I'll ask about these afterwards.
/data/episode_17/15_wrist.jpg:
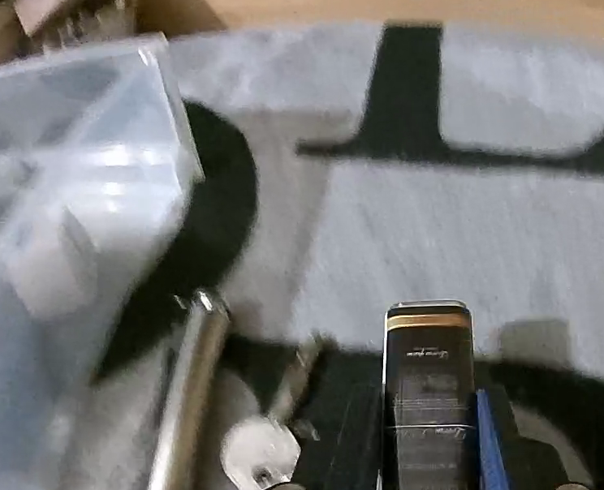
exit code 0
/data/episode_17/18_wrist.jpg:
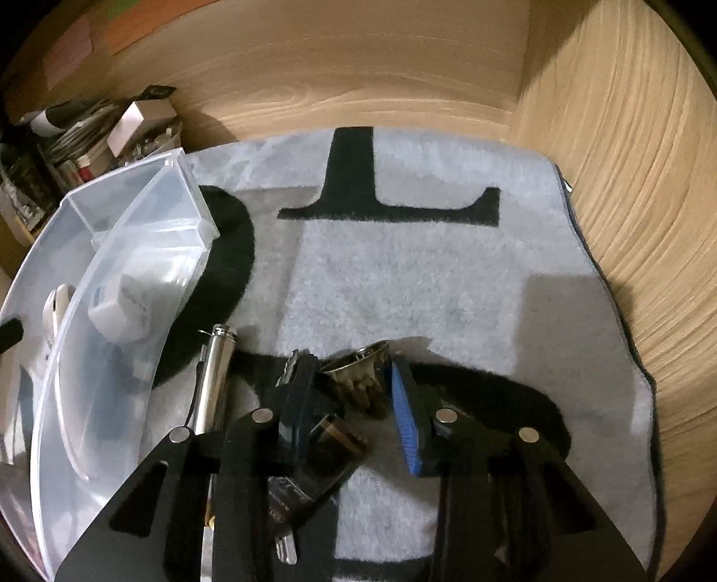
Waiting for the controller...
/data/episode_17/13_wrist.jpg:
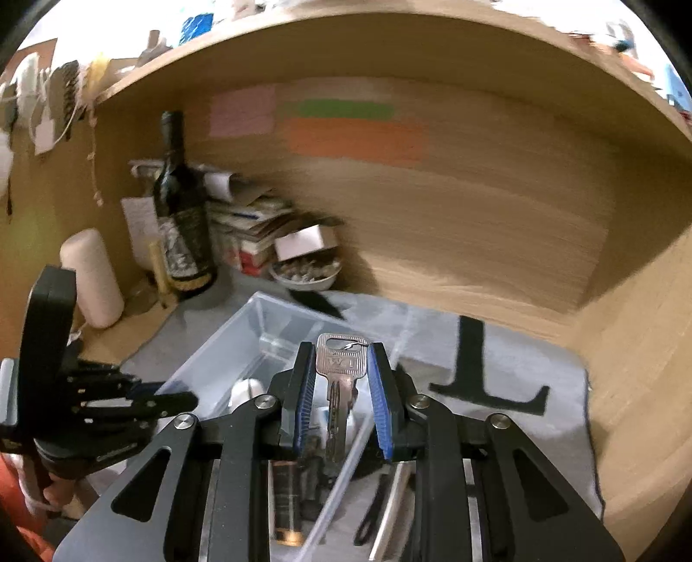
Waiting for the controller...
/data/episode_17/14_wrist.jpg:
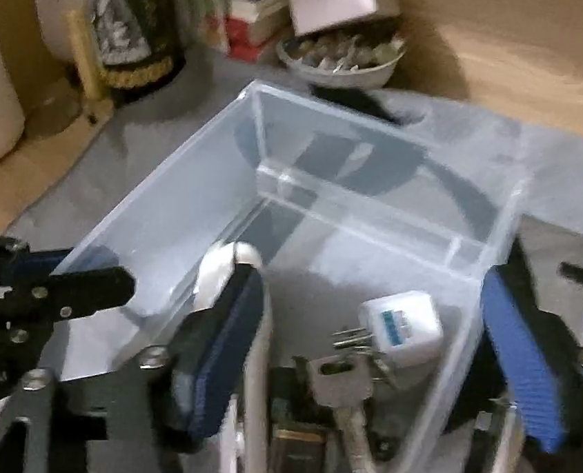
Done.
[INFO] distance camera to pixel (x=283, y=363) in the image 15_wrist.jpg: 0.173 meters.
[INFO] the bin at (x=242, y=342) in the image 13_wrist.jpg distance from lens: 0.270 meters.
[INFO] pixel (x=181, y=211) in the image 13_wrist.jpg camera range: 0.279 meters.
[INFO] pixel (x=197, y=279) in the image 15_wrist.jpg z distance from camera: 0.206 meters.
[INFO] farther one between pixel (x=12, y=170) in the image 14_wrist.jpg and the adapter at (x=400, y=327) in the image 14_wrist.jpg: Pixel (x=12, y=170) in the image 14_wrist.jpg.
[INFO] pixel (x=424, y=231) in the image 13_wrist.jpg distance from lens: 0.373 meters.
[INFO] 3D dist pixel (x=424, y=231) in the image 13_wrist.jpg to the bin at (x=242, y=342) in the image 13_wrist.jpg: 0.289 meters.
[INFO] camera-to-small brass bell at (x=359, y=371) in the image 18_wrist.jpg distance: 0.107 meters.
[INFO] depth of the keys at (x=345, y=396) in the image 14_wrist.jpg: 0.169 meters.
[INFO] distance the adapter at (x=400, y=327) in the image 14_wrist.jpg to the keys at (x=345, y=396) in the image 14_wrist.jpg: 0.038 meters.
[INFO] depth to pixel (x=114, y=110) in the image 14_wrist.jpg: 0.321 meters.
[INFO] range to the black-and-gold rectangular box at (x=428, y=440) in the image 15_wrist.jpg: 0.100 meters.
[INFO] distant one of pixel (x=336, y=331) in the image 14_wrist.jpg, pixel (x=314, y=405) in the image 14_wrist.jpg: Pixel (x=336, y=331) in the image 14_wrist.jpg.
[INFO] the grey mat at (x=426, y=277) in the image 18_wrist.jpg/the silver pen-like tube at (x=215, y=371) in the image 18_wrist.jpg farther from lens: The grey mat.
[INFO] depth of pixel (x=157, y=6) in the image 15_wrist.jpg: 0.389 meters.
